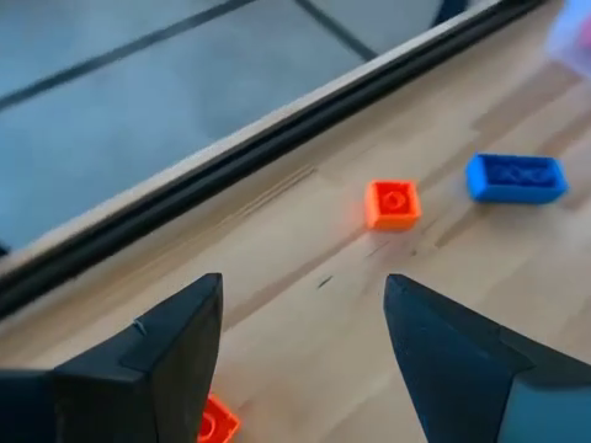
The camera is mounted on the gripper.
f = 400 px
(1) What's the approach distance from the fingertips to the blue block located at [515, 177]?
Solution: about 20.4cm
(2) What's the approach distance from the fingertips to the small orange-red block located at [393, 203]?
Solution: about 18.7cm
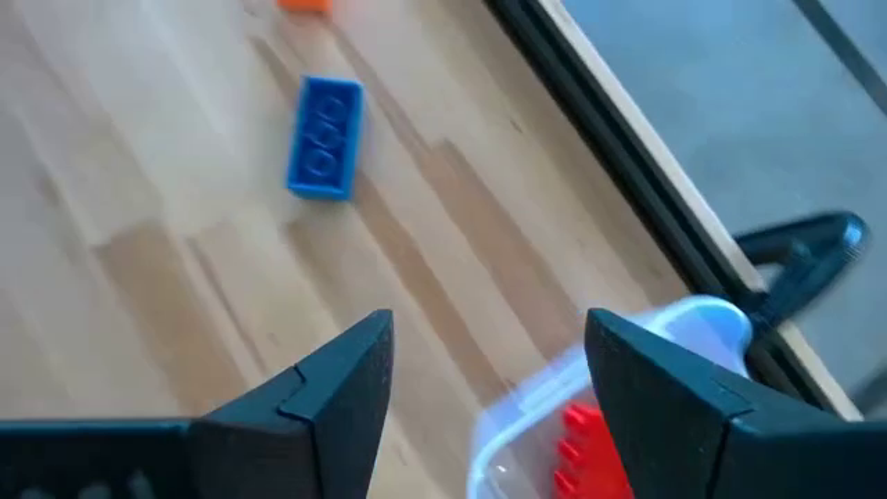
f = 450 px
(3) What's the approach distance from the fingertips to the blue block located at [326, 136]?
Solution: about 16.0cm
